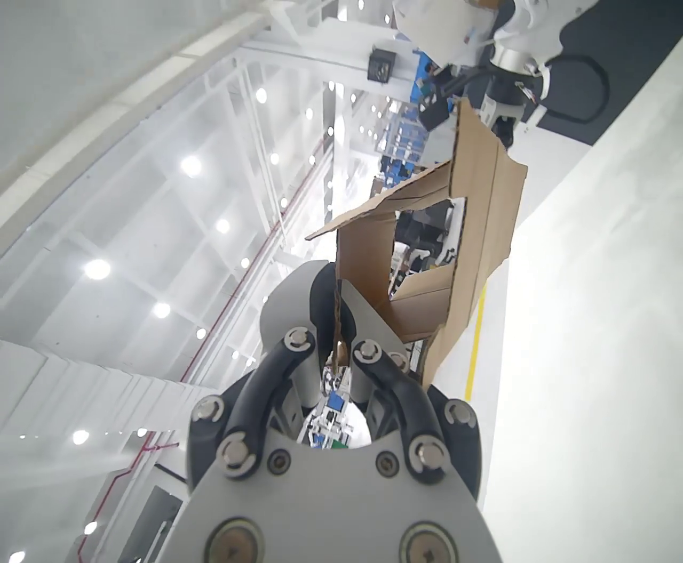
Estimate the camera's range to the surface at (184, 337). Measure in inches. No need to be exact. 316 in
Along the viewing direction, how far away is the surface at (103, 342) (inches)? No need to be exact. 238 in
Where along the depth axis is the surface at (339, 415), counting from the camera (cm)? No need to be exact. 746 cm
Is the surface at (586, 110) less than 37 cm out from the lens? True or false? false
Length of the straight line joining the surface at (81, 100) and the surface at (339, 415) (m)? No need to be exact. 9.03 m
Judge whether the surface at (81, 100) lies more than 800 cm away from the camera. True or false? false
